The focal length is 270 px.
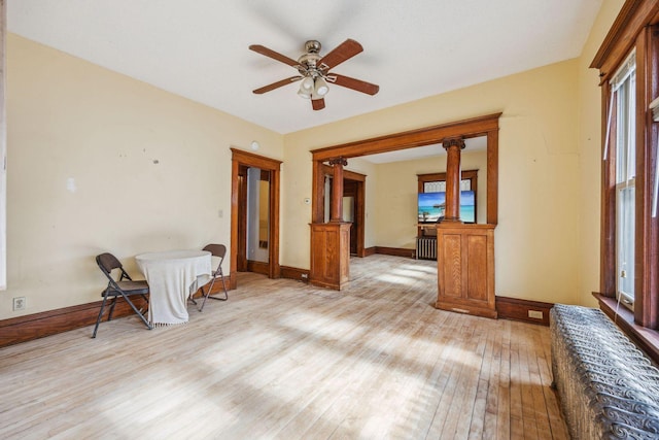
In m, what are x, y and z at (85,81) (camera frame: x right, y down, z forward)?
(-2.66, -1.51, 2.96)

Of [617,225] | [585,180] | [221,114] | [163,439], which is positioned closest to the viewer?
[163,439]

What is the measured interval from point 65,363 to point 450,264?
398 cm

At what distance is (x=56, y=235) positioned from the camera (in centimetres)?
278

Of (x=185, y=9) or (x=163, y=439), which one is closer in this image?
(x=163, y=439)

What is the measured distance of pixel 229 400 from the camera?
176 centimetres

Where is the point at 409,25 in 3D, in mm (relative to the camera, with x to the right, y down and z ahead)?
(702, -1712, 2383)

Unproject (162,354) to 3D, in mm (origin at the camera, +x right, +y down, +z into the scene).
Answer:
(-1440, 1161, 2332)

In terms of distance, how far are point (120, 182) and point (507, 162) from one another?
181 inches

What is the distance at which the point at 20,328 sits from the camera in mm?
2541

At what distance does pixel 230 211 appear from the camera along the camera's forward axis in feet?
14.8

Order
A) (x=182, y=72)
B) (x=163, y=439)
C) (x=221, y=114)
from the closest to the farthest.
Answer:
(x=163, y=439), (x=182, y=72), (x=221, y=114)

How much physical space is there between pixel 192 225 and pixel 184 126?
4.64 ft

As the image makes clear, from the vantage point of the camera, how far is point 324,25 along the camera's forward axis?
7.75 feet

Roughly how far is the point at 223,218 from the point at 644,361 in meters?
4.54

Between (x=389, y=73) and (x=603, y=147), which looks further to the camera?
(x=389, y=73)

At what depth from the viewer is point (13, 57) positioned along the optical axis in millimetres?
2529

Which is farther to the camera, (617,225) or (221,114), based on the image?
(221,114)

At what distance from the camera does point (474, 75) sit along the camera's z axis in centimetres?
324

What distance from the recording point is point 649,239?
1470 millimetres

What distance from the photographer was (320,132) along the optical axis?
5.00 meters

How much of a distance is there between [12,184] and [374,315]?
3.91m

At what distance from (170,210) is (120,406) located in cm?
256
